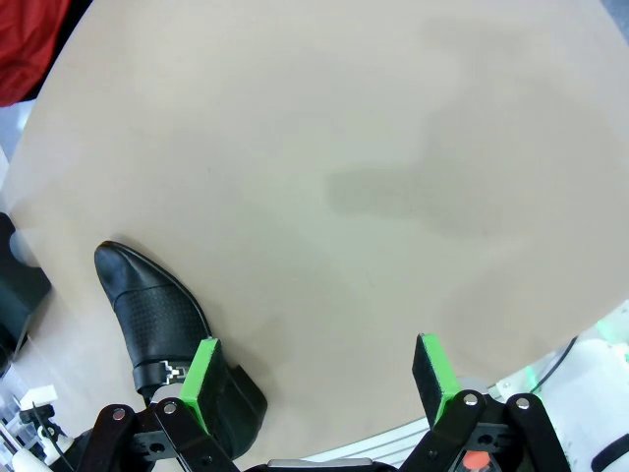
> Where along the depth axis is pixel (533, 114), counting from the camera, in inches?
9.0
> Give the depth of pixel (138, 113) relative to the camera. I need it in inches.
12.3
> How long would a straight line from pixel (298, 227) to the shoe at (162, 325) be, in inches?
6.7
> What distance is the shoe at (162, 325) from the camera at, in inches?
13.0
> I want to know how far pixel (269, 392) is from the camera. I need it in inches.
15.3
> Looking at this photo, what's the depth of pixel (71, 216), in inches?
15.0
